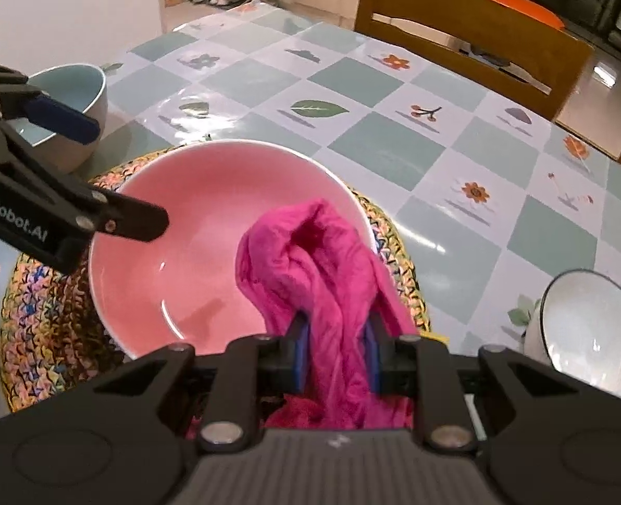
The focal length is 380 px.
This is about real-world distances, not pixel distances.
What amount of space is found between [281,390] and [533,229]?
13.36 inches

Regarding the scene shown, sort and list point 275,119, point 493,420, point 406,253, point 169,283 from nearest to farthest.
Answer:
point 493,420 → point 169,283 → point 406,253 → point 275,119

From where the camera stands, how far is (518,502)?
3.8cm

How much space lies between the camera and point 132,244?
0.222 metres

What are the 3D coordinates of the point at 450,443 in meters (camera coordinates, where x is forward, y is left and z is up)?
(0.054, -0.022, -0.031)

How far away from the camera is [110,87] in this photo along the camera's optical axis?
0.435 meters

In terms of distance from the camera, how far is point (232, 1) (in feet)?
8.065

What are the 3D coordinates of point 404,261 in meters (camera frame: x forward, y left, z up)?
(0.302, -0.074, -0.007)

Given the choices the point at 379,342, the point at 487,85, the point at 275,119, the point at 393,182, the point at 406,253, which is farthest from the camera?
the point at 487,85

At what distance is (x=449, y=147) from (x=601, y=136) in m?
2.453

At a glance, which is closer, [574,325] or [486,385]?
[486,385]

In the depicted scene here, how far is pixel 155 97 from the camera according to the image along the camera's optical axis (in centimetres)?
42.3

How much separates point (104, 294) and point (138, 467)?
158 millimetres

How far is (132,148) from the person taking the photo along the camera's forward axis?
368 millimetres

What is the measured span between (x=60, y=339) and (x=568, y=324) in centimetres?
37.9

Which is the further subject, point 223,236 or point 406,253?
point 406,253

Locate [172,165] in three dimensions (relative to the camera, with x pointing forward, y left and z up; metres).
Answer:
(0.235, 0.089, 0.055)

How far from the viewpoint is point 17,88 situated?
0.497 feet

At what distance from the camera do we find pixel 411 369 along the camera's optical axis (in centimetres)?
9.5

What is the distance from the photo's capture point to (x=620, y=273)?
0.313 metres

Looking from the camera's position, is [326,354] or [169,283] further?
[169,283]

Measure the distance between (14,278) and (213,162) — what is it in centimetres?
20.6

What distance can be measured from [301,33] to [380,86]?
19.5cm
